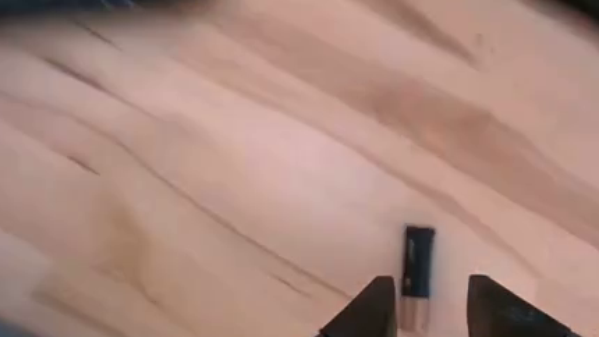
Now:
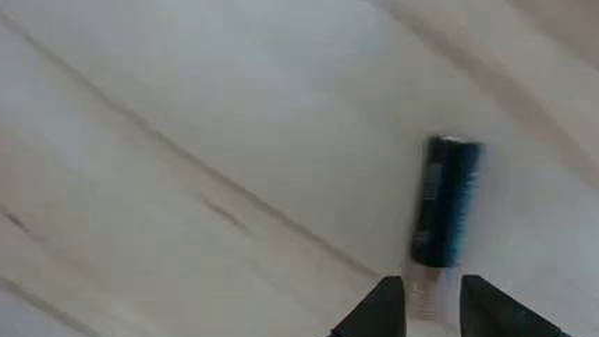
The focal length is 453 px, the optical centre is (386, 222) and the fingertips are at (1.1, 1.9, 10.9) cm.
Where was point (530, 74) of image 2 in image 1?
[456, 192]
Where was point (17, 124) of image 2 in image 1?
[164, 239]
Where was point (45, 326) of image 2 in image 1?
out of view
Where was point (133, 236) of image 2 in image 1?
[229, 303]
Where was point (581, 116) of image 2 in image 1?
[488, 212]
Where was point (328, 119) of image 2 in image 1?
[346, 222]
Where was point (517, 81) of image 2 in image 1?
[449, 196]
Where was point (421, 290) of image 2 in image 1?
[407, 313]
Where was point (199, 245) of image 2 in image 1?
[271, 306]
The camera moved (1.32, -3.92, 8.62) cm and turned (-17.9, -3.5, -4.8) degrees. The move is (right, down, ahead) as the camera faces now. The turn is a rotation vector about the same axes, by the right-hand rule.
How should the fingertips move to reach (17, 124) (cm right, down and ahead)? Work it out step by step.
Match in image 1: (164, 239)
Lens distortion: small
Corrected for the turn = (164, 239) rotated by (17.9, 3.5, 4.8) degrees = (194, 78)
Shift in x = 194 - 17 = 177 px
Pixels from centre = 194 - 386 = -192 px
Depth = (focal length × move right - pixels from centre × move ahead) / shift = (453 × 1.32 - (-192) × 8.62) / 177 = (597.96 - (-1655.04)) / 177 = 2253 / 177 = 12.7 cm
Right of the camera ≈ -10.5 cm
Down from the camera ≈ -2.8 cm
Offset = (right, down, depth) - fingertips = (-10.5, -2.8, 12.7) - (1.1, 1.9, 10.9) = (-11.6, -4.7, 1.8) cm
Would closing now pinch that exact spot? no
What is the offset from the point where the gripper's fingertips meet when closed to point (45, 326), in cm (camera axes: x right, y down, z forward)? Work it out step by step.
Match in image 1: out of view, so can't triangulate
Depth by eye ≈ 14.4 cm
Right of the camera ≈ -11.0 cm
Down from the camera ≈ 3.4 cm
Offset = (right, down, depth) - fingertips = (-11.0, 3.4, 14.4) - (1.1, 1.9, 10.9) = (-12.1, 1.5, 3.5) cm
Would closing now pinch that exact spot? no
